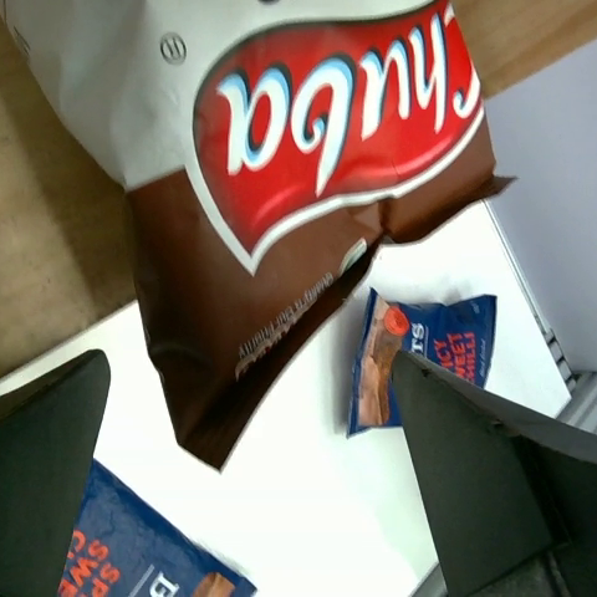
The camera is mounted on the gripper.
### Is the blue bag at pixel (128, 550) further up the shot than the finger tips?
no

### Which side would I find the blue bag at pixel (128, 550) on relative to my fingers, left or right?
left

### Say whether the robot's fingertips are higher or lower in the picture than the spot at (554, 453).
higher

